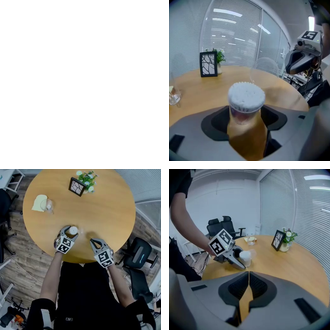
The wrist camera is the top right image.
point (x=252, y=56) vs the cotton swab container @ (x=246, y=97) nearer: cotton swab container @ (x=246, y=97)
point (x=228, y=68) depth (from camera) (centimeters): 50.3
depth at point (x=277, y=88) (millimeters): 237
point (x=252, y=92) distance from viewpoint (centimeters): 7.9
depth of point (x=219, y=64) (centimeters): 28.0
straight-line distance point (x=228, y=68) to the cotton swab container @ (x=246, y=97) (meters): 0.523
